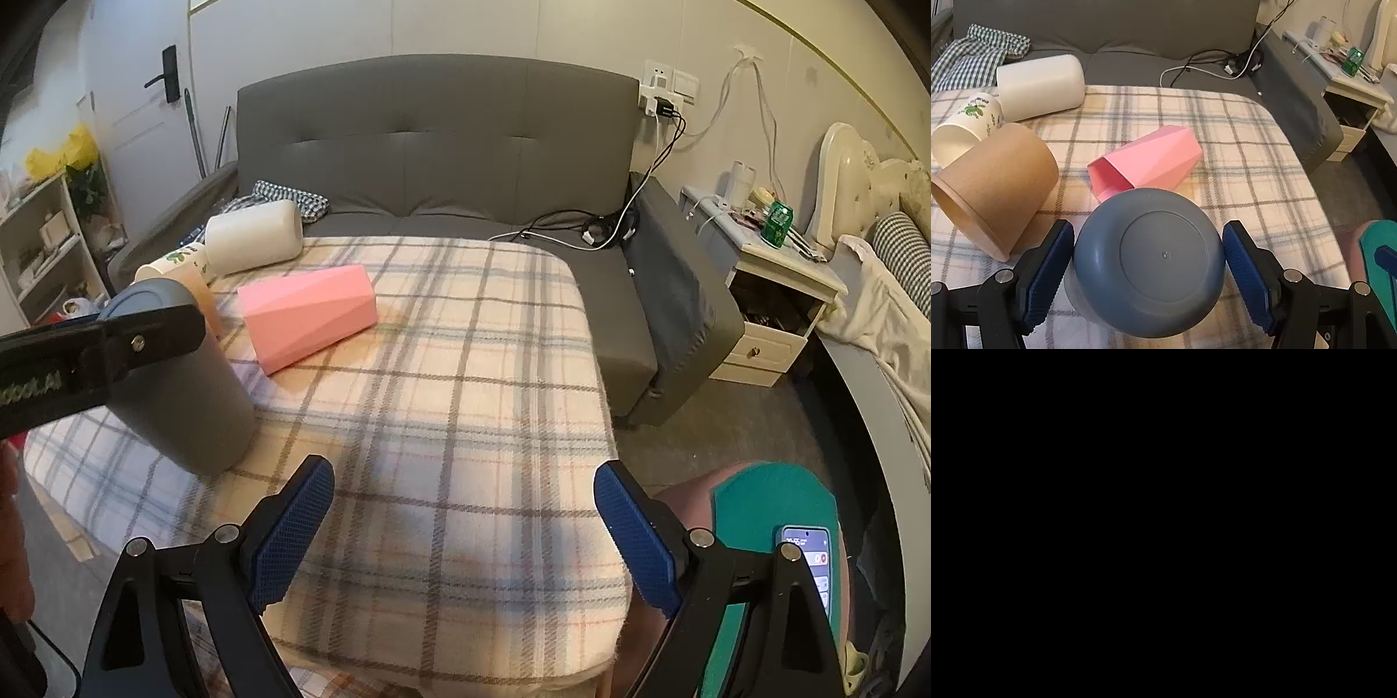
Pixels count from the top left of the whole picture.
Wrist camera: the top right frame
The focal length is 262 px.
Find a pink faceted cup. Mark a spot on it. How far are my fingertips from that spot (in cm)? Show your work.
Where the fingertips would meet: at (1147, 224), depth: about 13.1 cm
Pink faceted cup: at (1149, 161), depth: about 20.6 cm
Ahead = object depth - fingertip depth = 20.6 - 13.1 = 7.5 cm
Right of the fingertips: about 0.2 cm
Down from the fingertips: about -3.1 cm
Straight-line distance = sqrt(ahead^2 + right^2 + down^2) = sqrt(7.5^2 + 0.2^2 + (-3.1)^2) = 8.1 cm
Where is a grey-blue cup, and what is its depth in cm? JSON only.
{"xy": [1153, 265], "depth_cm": 9.2}
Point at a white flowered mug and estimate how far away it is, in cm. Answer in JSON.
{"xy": [969, 129], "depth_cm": 19.5}
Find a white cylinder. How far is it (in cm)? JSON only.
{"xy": [1041, 87], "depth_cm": 26.8}
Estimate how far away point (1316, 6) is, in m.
0.839
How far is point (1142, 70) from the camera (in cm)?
79.0
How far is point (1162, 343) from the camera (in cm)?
16.1
